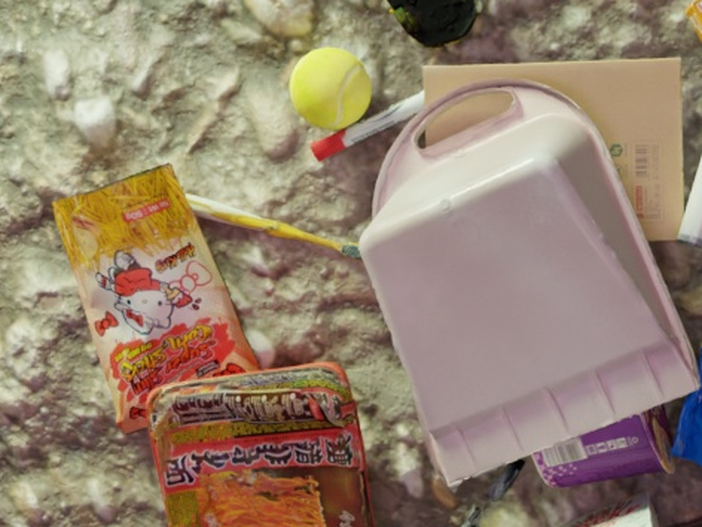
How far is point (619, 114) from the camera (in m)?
1.098
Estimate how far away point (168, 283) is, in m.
1.081
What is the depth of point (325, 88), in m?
1.065
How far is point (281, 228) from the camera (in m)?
1.118
